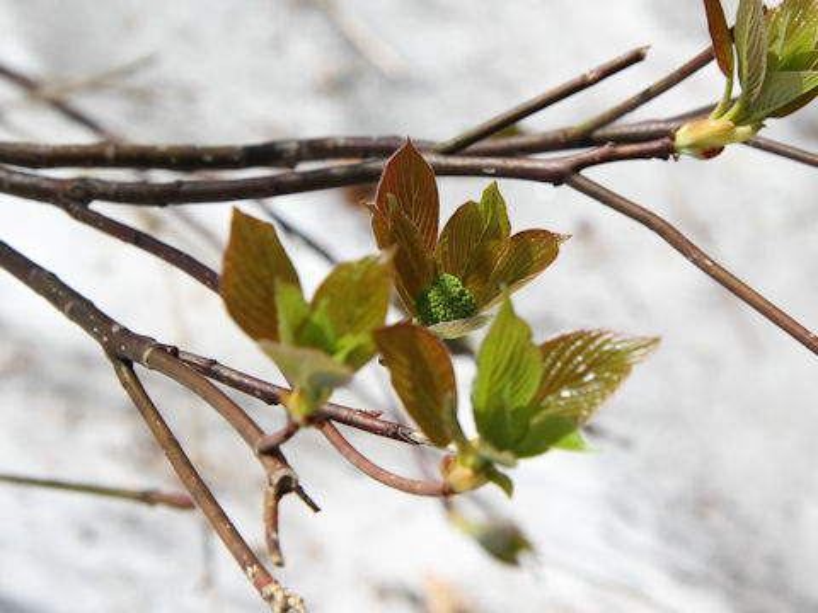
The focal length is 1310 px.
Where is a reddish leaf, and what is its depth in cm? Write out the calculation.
Position in the image: (254, 276)
Edges: (251, 217), (258, 339)
Apparent span = sqrt((258 - 251)^2 + (339 - 217)^2) = 122 px
True span ≈ 2.5 cm
Depth = focal length * true span / apparent span = 1310 * 2.5 / 122 = 26.8 cm
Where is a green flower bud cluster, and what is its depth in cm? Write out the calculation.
Position in the image: (445, 302)
Edges: (418, 309), (471, 293)
Apparent span = sqrt((471 - 418)^2 + (309 - 293)^2) = 55 px
True span ≈ 1.3 cm
Depth = focal length * true span / apparent span = 1310 * 1.3 / 55 = 31.0 cm
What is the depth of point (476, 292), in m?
0.324
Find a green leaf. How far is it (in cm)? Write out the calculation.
Position in the image: (505, 375)
Edges: (491, 443), (510, 302)
Apparent span = sqrt((510 - 491)^2 + (443 - 302)^2) = 142 px
True span ≈ 3.0 cm
Depth = focal length * true span / apparent span = 1310 * 3.0 / 142 = 27.7 cm
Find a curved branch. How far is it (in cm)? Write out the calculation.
Position in the image: (377, 470)
Edges: (321, 431), (450, 494)
Apparent span = sqrt((450 - 321)^2 + (494 - 431)^2) = 144 px
True span ≈ 3.2 cm
Depth = focal length * true span / apparent span = 1310 * 3.2 / 144 = 29.1 cm
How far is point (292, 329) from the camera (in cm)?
26.3
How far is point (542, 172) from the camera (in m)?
0.356
